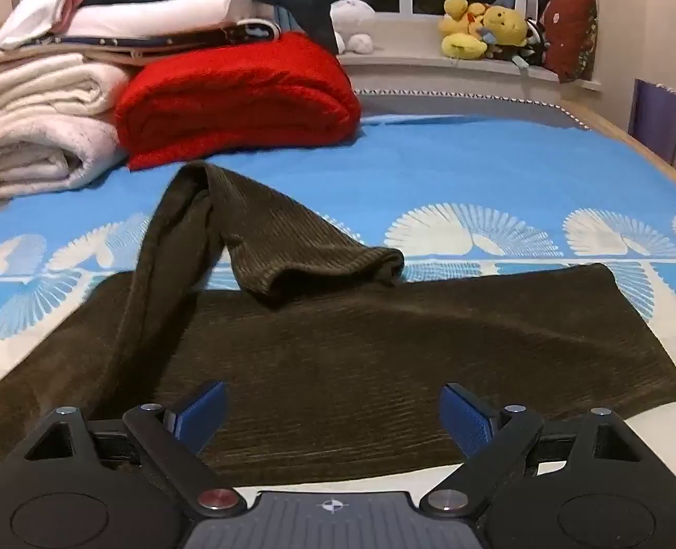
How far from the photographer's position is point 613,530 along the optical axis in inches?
1.54

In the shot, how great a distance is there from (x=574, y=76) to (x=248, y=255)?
1.368 m

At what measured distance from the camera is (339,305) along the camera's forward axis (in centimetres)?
44.2

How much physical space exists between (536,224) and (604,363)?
0.294 meters

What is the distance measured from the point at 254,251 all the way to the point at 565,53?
135.3 centimetres

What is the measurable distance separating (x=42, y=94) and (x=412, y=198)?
988mm

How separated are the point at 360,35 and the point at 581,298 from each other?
1.169 metres

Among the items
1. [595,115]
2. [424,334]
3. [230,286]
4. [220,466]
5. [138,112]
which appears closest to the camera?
[220,466]

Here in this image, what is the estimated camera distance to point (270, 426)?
13.13 inches

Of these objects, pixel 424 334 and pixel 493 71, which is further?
pixel 493 71

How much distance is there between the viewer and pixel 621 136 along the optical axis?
35.80 inches

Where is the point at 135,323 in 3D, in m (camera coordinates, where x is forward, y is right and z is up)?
(0.358, -0.207, -0.048)

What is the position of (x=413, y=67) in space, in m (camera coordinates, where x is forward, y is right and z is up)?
(1.190, 0.260, 0.717)

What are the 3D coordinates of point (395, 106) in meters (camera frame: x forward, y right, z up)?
(1.110, 0.175, 0.518)

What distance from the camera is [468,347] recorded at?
0.391 m

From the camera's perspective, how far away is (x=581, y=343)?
37.8 centimetres

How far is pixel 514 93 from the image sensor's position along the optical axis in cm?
121.3

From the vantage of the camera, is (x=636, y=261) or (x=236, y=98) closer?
(x=636, y=261)

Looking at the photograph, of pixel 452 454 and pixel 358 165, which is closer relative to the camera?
pixel 452 454

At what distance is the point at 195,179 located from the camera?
58.1 centimetres

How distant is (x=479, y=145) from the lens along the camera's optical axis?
0.859m

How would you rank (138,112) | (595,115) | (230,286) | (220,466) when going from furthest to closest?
(595,115)
(138,112)
(230,286)
(220,466)

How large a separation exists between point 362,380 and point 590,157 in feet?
2.898
